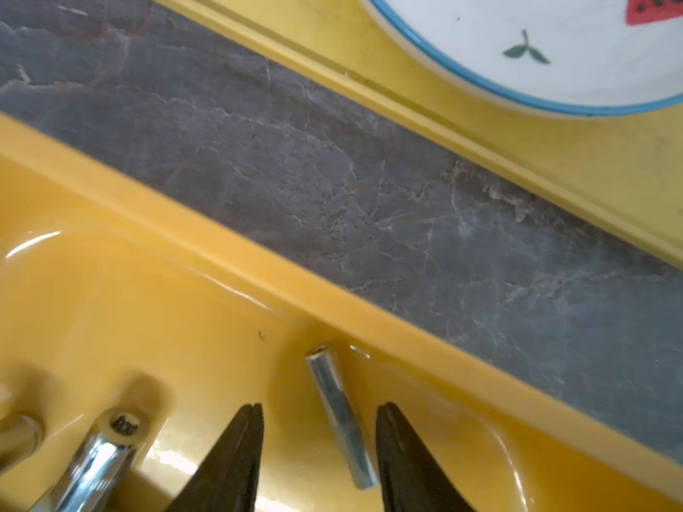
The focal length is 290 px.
what is distance of the box at <95, 310> to the camera
Report lengths in cm. Tell me briefly.
9.7 cm.
What's the camera depth reading for the spot at <493, 281> in cm? Tell me briefly.
12.4 cm from the camera.
From the camera, how far is the spot at <300, 224> in cm? Tell me briefly.
Estimated at 11.4 cm.
Estimate the distance between the camera and the spot at <227, 22>. Report lengths in cm. Answer in a sentence.
It's roughly 10.7 cm from the lens.
So how far is the spot at <227, 22> from the box at <95, 310> in cm? Tell me briefly.
11.3 cm
The spot at <502, 292> is it farther from camera than the spot at <109, 400>?
Yep
